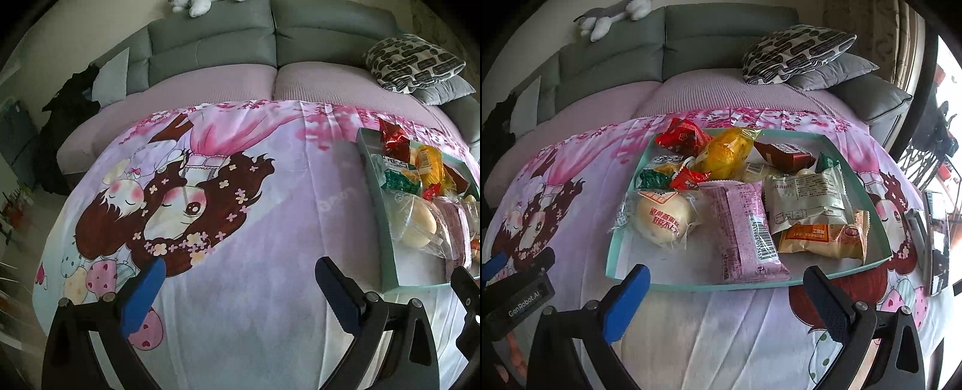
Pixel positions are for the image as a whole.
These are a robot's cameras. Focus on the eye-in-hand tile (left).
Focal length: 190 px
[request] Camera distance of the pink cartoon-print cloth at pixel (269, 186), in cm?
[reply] approximately 21.3 cm
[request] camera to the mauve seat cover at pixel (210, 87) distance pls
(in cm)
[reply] approximately 51.2 cm
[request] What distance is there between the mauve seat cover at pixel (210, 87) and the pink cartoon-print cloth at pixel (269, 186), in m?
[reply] approximately 0.494 m
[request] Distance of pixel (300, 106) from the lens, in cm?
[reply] approximately 32.6 cm
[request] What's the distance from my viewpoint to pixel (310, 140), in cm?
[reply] approximately 25.2 cm
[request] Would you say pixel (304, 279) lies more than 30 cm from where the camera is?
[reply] no
